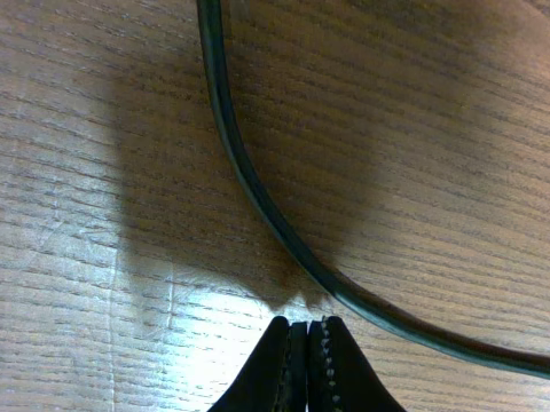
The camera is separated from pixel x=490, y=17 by 0.08 metres.
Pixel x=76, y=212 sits 0.09 metres from the camera.
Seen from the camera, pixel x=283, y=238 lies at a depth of 0.10 metres.
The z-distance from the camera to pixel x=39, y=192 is 0.09 metres.
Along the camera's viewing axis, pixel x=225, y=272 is 0.10 metres out.
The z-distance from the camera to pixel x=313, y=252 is 0.10 metres.
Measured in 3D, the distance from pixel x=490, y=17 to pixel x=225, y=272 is 0.09 metres.
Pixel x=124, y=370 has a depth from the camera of 0.11 metres.
